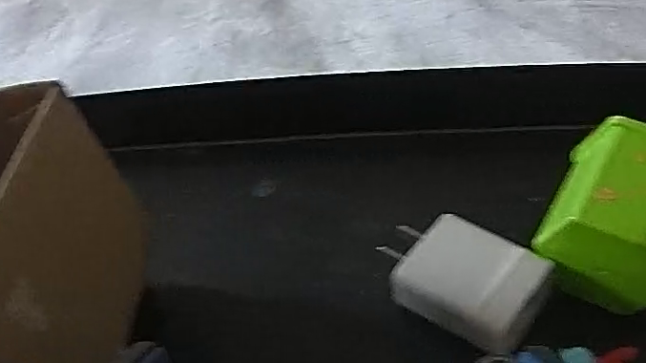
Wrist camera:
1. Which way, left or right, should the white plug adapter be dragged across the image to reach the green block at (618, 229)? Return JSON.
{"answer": "right"}
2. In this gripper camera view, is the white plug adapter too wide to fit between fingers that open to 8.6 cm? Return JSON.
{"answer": false}
